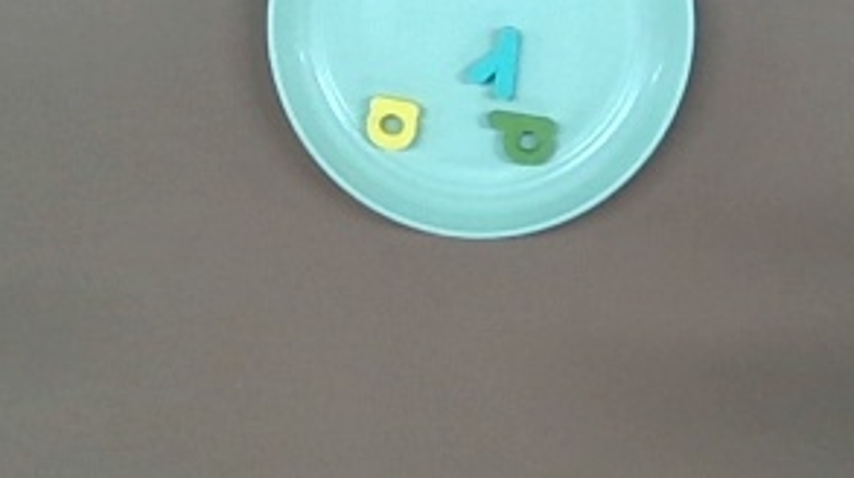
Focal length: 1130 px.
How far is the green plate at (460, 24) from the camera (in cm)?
52.7
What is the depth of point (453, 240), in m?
0.57
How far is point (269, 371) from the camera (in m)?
0.59
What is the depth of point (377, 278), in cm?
57.6
